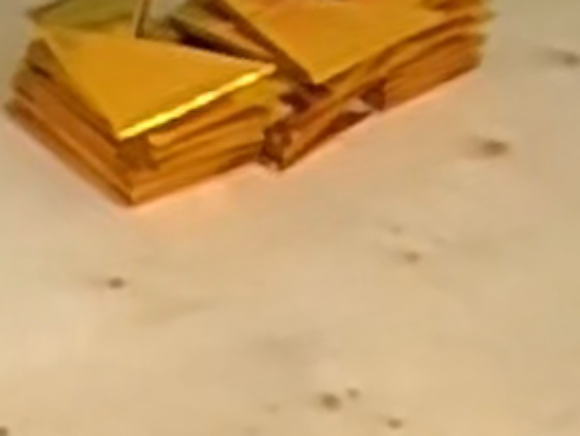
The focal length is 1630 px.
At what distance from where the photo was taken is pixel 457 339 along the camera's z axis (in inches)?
28.25

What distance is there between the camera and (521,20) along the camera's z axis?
0.961 meters

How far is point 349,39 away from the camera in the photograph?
79.7 cm

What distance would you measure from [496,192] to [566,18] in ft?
0.654

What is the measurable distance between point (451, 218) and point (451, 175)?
0.114ft

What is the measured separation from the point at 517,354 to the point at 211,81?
7.03 inches

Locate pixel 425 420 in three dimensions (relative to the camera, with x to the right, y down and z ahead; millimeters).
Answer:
(55, 82, 668)

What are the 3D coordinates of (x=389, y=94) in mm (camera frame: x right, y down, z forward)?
(51, -64, 861)

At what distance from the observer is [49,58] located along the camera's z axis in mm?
755

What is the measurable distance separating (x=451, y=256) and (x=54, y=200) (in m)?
0.185

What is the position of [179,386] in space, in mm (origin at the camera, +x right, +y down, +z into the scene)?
(-44, 68, 655)

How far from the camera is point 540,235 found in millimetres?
793

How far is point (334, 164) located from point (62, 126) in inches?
5.32

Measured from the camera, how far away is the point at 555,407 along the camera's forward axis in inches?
27.13

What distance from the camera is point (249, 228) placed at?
0.749m

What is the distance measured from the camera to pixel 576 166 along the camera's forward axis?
2.781 ft

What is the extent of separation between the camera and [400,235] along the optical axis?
30.26 inches
